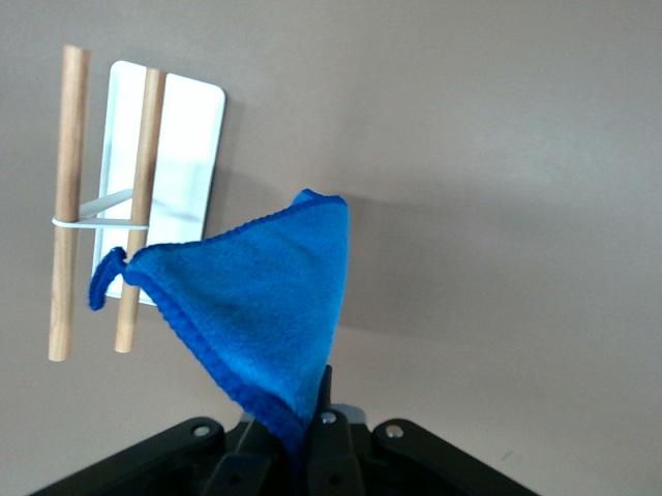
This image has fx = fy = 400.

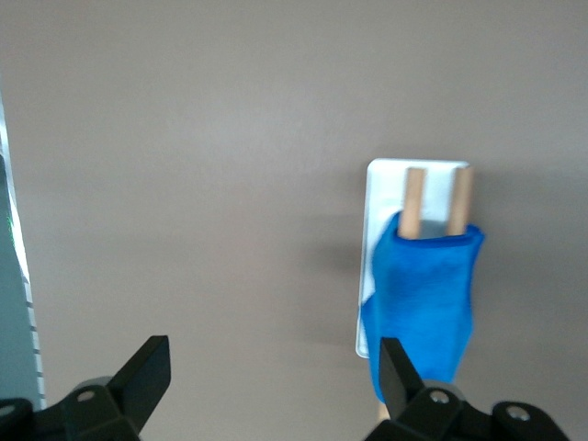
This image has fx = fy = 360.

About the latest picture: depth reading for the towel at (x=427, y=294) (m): 0.29
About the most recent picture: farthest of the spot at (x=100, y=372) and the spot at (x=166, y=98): spot at (x=100, y=372)
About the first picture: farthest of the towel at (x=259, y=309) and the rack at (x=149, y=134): rack
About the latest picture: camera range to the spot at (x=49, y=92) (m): 0.47
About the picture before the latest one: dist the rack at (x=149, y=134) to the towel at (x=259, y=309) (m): 0.23
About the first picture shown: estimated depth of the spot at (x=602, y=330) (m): 0.49
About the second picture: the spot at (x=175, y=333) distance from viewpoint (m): 0.50
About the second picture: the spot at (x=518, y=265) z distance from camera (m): 0.40
